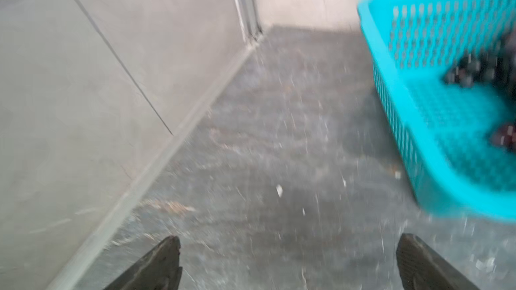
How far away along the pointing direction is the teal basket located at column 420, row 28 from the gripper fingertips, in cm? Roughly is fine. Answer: 25
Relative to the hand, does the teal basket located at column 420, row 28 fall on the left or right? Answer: right
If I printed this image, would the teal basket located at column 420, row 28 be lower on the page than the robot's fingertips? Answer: no
